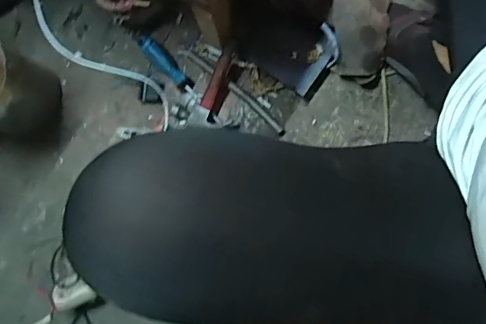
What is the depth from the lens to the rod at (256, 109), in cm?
72.7
